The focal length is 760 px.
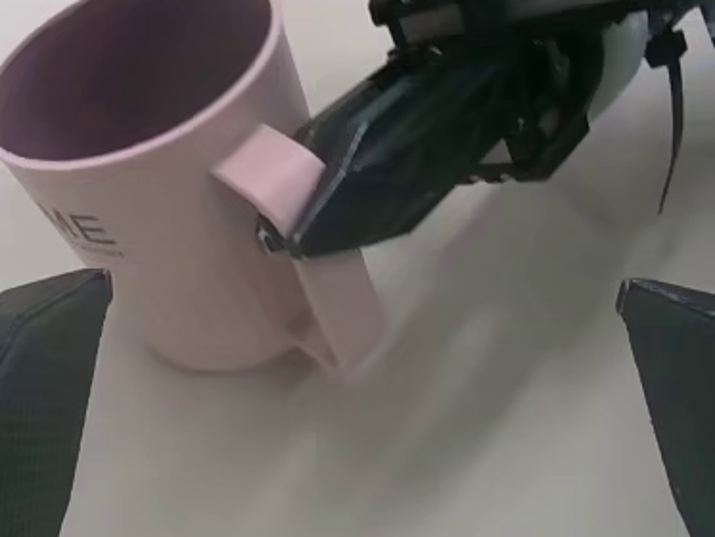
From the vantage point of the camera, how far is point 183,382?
233 mm

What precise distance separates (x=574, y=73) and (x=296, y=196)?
8.7 centimetres

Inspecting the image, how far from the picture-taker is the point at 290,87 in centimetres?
18.5

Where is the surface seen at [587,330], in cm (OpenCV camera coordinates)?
(7.2, 2.0, 24.4)

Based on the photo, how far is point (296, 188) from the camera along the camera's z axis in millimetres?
163

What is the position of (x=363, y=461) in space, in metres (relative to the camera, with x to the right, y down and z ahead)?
(0.001, 0.055, 0.218)

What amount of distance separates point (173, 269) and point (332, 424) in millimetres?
69

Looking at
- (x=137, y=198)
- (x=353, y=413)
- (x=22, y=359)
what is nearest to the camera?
(x=22, y=359)

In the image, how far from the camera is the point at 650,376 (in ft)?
0.320

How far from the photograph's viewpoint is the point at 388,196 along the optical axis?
173 mm

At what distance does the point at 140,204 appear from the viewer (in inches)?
6.71

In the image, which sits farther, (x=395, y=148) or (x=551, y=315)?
(x=551, y=315)

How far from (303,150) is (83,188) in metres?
0.050

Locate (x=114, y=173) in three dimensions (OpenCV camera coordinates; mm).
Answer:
(-53, -21, 162)

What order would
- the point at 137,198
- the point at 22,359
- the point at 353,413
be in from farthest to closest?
the point at 353,413 > the point at 137,198 > the point at 22,359

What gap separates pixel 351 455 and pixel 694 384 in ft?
0.474

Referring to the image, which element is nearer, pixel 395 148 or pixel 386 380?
pixel 395 148

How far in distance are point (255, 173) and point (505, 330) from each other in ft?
0.369

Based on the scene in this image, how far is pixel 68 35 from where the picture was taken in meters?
0.208

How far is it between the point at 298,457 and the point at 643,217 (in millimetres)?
148

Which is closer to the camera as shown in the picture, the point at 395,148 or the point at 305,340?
the point at 395,148

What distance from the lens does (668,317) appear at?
9.3 cm

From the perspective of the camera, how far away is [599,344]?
24.0 cm
